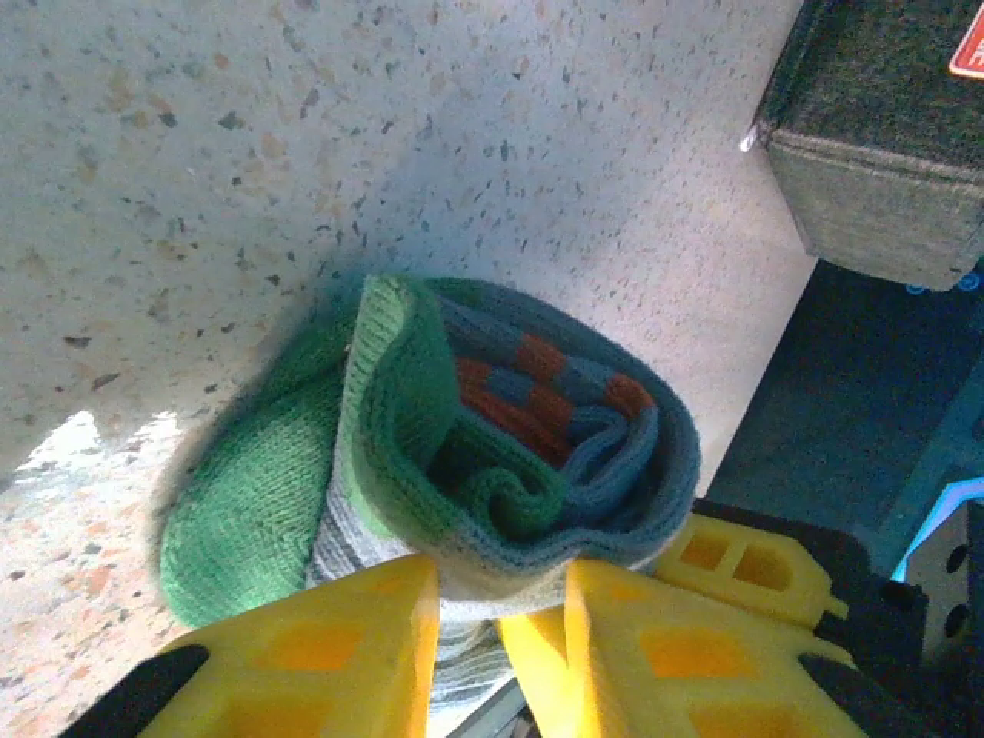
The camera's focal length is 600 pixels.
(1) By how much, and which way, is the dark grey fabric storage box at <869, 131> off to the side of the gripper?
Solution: 14.9 centimetres to the right
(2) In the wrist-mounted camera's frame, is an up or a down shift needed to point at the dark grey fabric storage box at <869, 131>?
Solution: up
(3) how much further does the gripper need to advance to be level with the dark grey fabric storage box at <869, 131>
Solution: 19.5 centimetres
